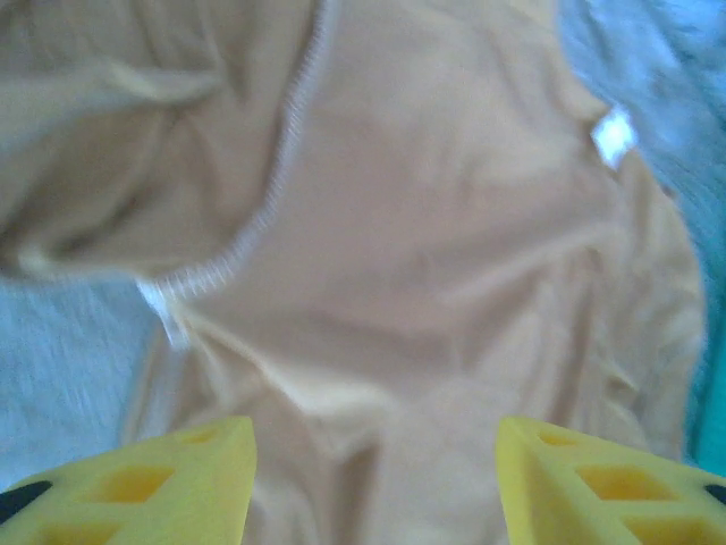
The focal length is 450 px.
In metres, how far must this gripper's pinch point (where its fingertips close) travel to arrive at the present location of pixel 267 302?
0.09

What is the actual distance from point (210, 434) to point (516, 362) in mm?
211

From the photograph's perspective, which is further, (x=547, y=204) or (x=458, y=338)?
(x=547, y=204)

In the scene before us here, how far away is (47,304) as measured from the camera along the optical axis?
0.13 meters

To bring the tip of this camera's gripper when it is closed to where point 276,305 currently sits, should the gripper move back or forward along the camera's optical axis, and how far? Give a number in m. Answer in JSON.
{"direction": "forward", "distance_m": 0.078}

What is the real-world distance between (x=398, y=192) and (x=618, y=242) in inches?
7.69

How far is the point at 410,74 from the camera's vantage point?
0.638 ft

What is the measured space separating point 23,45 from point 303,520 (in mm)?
192

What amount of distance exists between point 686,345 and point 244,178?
1.358 ft

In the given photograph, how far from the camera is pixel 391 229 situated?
0.20 m

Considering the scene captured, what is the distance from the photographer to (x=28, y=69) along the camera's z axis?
122 millimetres

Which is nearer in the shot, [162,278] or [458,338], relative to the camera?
[162,278]

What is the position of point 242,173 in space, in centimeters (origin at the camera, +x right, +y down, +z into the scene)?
(-4.5, -3.6, 15.8)

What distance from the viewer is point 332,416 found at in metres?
0.19

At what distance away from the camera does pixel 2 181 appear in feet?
0.40

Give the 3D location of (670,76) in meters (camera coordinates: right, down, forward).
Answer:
(0.225, -0.146, 0.327)

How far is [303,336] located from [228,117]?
0.09 meters

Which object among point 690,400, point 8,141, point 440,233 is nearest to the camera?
point 8,141

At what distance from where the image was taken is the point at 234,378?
164mm

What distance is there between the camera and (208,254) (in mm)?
155

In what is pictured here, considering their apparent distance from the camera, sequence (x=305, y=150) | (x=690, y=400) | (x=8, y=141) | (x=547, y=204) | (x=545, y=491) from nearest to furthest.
(x=545, y=491)
(x=8, y=141)
(x=305, y=150)
(x=547, y=204)
(x=690, y=400)

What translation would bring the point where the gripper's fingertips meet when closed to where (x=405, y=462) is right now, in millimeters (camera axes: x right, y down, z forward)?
(17, 57, 123)

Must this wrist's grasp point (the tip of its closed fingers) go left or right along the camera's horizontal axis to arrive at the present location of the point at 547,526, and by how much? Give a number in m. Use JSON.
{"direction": "right", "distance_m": 0.026}

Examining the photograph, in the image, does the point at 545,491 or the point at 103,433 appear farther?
the point at 103,433

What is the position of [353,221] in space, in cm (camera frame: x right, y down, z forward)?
(-0.6, -2.1, 18.6)

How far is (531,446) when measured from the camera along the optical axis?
2.94 inches

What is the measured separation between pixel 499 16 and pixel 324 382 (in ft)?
0.65
